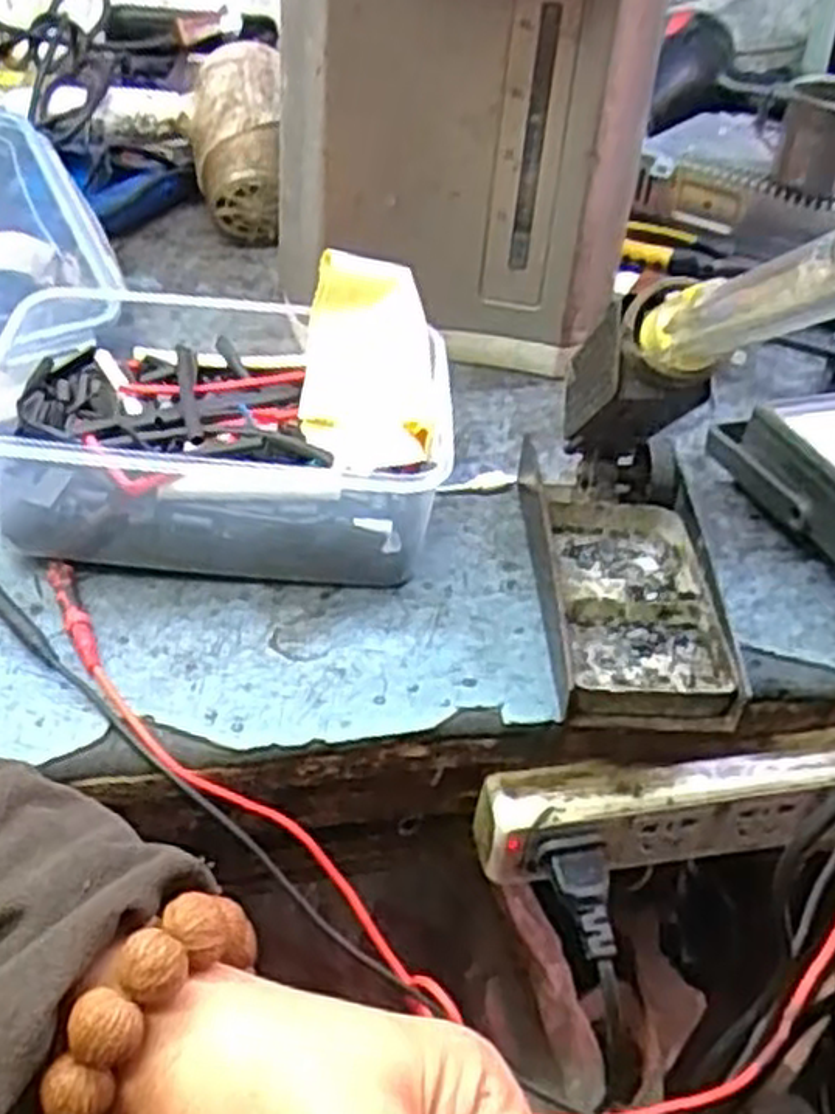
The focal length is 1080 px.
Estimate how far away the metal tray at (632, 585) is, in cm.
47.2
